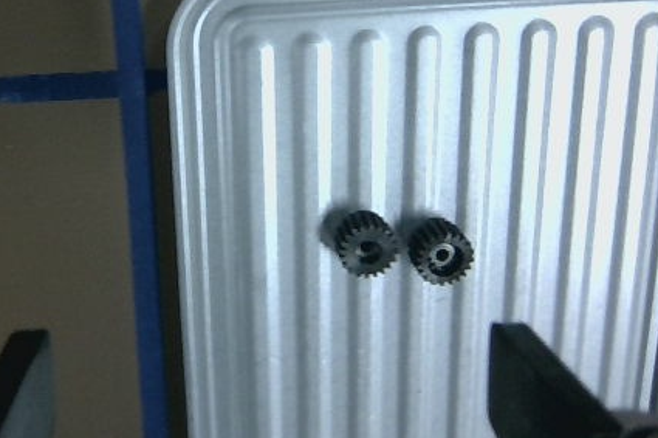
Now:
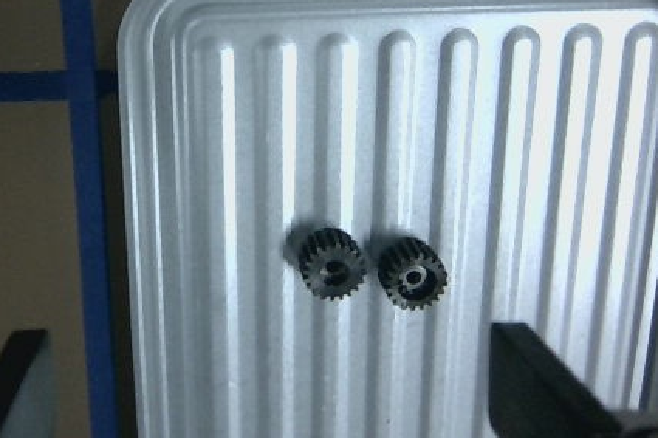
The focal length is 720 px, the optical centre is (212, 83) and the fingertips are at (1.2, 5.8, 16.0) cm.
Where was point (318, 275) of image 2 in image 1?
[353, 255]
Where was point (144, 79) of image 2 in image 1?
[191, 77]
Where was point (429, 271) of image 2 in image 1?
[457, 248]
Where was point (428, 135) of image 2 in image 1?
[453, 123]
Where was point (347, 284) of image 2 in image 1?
[381, 262]
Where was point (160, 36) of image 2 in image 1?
[204, 36]
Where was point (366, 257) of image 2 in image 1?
[397, 237]
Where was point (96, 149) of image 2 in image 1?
[146, 143]
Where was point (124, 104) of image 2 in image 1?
[173, 101]
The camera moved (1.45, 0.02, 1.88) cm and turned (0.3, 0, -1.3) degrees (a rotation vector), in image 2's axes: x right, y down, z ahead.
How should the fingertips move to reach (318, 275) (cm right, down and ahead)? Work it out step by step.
In image 1: (353, 255)
Lens distortion: small
Without the rotation = (353, 255) rotated by (-0.3, 0, 1.3) degrees = (349, 262)
Parallax in x = 349 - 318 = 31 px
Pixels from centre = 349 - 212 = 137 px
Depth = (focal length × move right - pixels from centre × move ahead) / parallax = (720 × 1.45 - 137 × 1.88) / 31 = (1044 - 257.56) / 31 = 786.44 / 31 = 25.4 cm
Right of the camera = (x - centre x) × depth / focal length = (318 - 212) × 25.4 / 720 = 3.7 cm
Down from the camera = (y - centre y) × depth / focal length = (275 - 83) × 25.4 / 720 = 6.8 cm
Offset = (right, down, depth) - fingertips = (3.7, 6.8, 25.4) - (1.2, 5.8, 16.0) = (2.5, 1.0, 9.4) cm
Between the fingers? no
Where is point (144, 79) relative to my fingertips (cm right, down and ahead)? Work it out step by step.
In image 1: (191, 77)
Lens distortion: small
Without the rotation = (191, 77) rotated by (-0.3, 0, 1.3) degrees = (191, 80)
Parallax in x = 191 - 144 = 47 px
Pixels from centre = 191 - 212 = -21 px
Depth = (focal length × move right - pixels from centre × move ahead) / parallax = (720 × 1.45 - (-21) × 1.88) / 47 = (1044 - (-39.48)) / 47 = 1083.48 / 47 = 23.1 cm
Right of the camera = (x - centre x) × depth / focal length = (144 - 212) × 23.1 / 720 = -2.2 cm
Down from the camera = (y - centre y) × depth / focal length = (79 - 83) × 23.1 / 720 = -0.1 cm
Offset = (right, down, depth) - fingertips = (-2.2, -0.1, 23.1) - (1.2, 5.8, 16.0) = (-3.4, -5.9, 7.1) cm
Between the fingers? no
